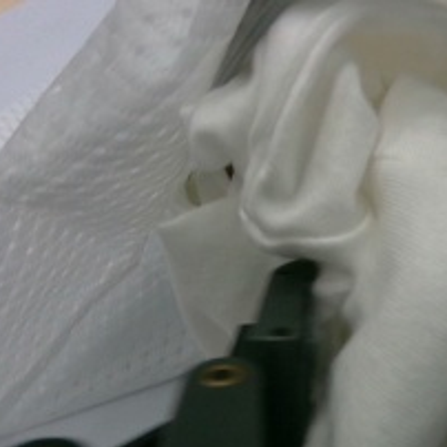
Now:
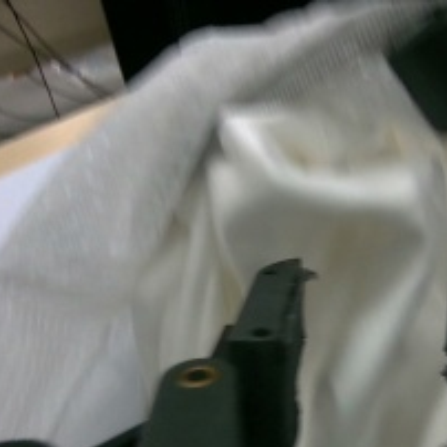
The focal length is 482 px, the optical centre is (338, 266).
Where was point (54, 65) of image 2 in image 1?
out of view
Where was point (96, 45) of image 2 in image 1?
out of view
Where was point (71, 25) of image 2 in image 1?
out of view
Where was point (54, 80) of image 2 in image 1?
out of view
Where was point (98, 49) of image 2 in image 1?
out of view
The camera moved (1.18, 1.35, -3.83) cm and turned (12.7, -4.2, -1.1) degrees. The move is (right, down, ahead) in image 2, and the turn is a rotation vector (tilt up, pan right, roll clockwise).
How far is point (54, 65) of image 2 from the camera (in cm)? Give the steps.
Match in image 1: out of view, so can't triangulate
Depth ≈ 137.6 cm
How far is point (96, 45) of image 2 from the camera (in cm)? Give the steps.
Match in image 1: out of view, so can't triangulate
Depth ≈ 141.1 cm
